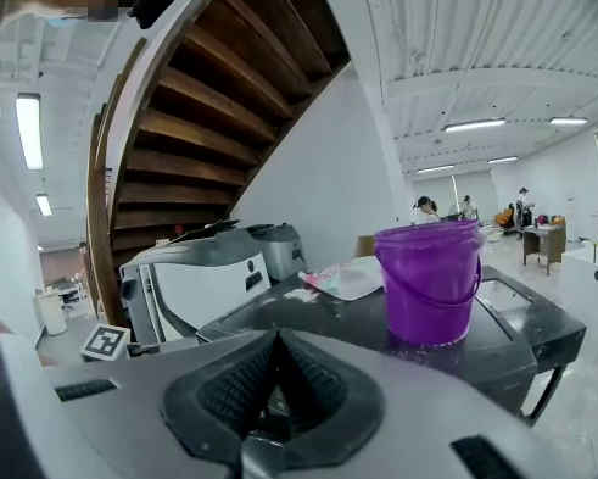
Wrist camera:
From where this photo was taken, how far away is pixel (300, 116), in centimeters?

153.3 cm.

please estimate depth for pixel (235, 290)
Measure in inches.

25.8 in.

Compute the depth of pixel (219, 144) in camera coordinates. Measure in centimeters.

128.5 cm.

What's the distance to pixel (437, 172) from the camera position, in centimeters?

390.9 cm.

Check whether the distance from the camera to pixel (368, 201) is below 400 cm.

Yes.

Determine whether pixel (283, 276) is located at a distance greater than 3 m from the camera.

No.

